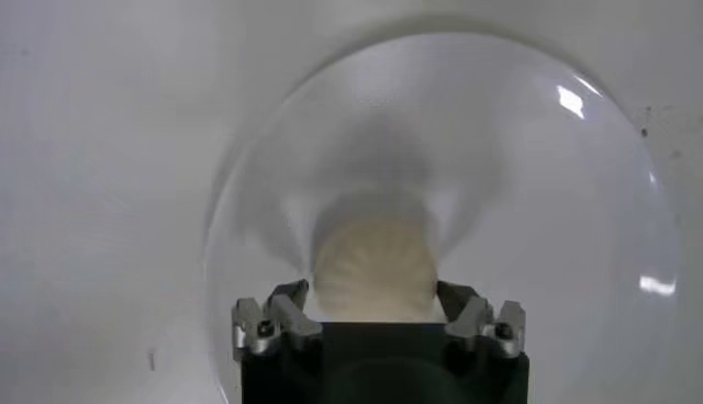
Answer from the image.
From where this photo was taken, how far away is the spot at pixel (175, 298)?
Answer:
around 23.4 cm
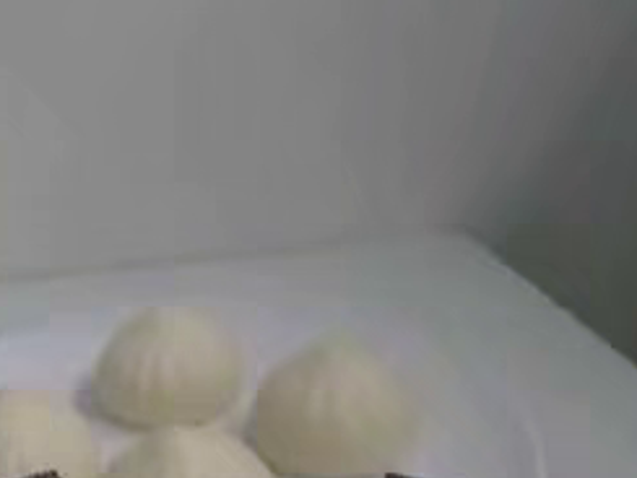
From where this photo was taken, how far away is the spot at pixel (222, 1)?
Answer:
around 62.1 cm
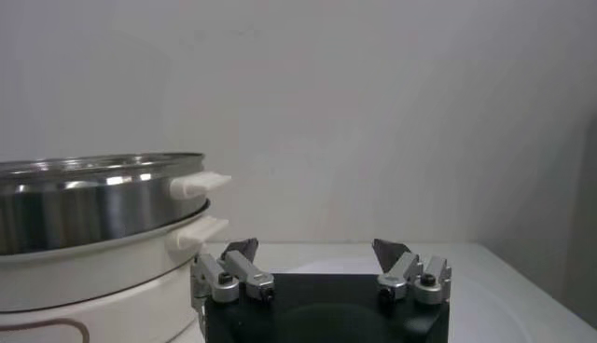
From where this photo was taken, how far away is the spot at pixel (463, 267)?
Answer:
around 53.4 cm
